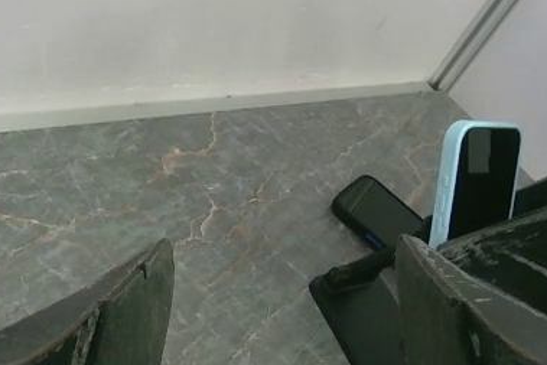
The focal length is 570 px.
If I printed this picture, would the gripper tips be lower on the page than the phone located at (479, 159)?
Yes.
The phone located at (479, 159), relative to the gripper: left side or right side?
Should be right.
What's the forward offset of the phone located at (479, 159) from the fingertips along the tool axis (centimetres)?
Something like 15.0 centimetres.
